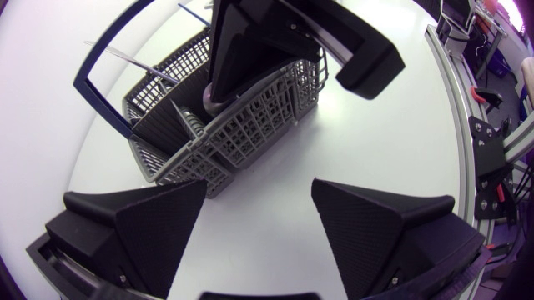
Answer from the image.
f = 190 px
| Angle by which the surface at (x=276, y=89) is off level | 88° |
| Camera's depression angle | 66° |
